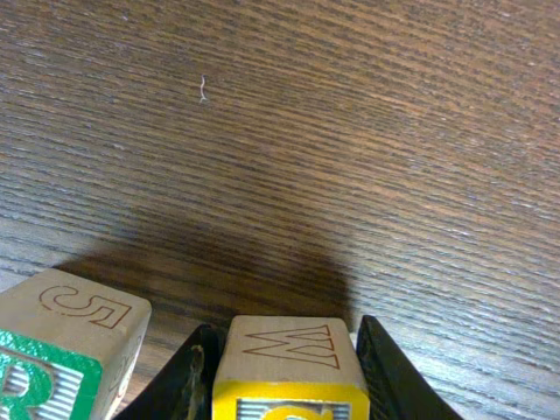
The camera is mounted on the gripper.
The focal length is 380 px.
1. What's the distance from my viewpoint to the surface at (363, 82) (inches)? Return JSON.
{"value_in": 3.8}
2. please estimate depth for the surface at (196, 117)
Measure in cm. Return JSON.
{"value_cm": 9.6}
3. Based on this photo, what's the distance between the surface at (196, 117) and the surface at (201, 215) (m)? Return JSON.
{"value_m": 0.025}
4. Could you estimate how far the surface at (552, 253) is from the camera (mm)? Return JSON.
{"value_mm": 102}
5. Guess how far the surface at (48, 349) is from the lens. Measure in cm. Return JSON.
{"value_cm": 7.2}
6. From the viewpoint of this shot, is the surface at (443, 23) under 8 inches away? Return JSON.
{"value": true}
